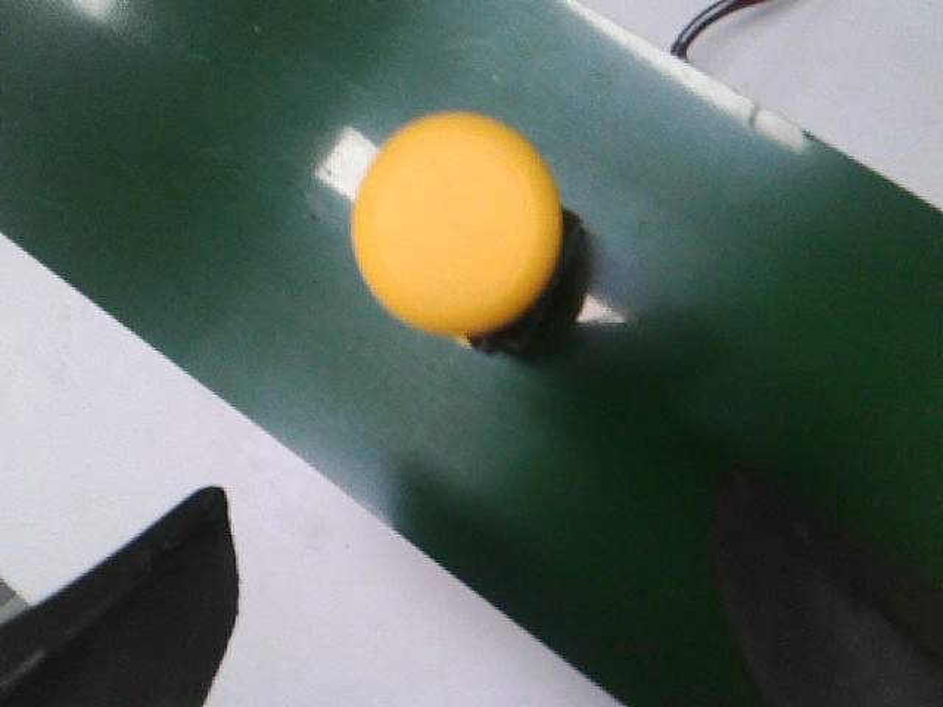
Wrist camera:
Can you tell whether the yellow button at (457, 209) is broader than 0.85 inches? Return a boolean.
true
